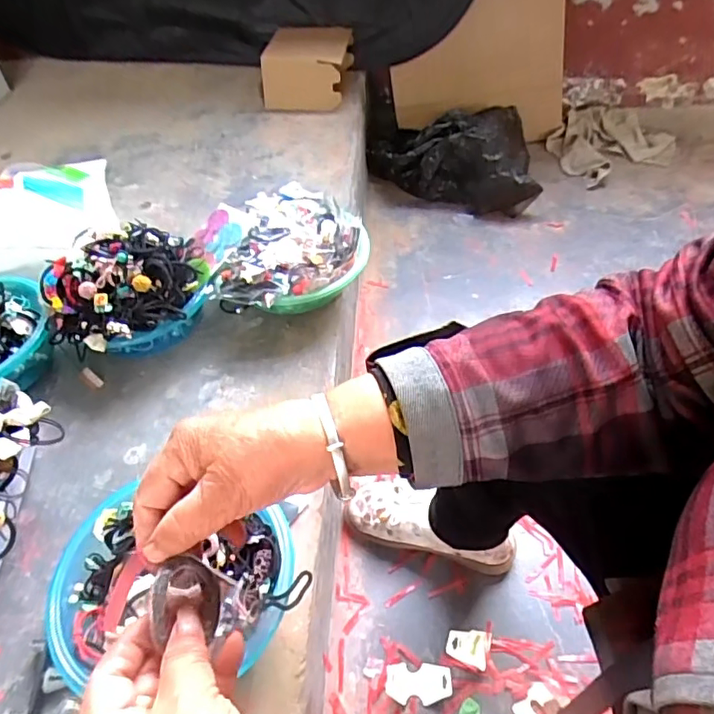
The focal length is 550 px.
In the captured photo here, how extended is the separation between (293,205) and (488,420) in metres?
0.60

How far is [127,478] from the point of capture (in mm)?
679

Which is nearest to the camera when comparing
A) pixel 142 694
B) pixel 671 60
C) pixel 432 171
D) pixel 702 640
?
pixel 702 640

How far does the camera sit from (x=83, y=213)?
902 mm

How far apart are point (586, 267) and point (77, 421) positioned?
0.99 m

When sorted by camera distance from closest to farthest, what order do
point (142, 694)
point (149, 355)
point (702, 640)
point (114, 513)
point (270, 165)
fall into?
point (702, 640) < point (142, 694) < point (114, 513) < point (149, 355) < point (270, 165)

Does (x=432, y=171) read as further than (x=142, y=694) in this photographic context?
Yes

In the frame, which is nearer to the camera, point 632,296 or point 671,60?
point 632,296

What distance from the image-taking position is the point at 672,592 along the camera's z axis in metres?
0.24

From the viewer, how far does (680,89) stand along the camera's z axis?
4.928ft

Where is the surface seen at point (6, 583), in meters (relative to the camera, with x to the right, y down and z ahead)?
(-0.382, 0.247, 0.600)

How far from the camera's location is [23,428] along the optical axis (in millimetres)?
606

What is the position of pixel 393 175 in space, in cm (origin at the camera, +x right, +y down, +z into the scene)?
(9.0, -44.4, 134.6)

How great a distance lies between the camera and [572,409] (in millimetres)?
306

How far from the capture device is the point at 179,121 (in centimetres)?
132.9

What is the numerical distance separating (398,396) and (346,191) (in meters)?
0.85

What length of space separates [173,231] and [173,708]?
0.93 m

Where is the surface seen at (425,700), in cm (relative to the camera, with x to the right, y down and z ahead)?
(8.3, 41.3, 66.2)

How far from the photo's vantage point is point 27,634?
0.56 metres

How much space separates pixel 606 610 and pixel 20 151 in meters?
1.45

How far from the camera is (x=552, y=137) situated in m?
1.45

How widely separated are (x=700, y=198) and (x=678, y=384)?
49.93 inches

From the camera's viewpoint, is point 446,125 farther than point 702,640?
Yes
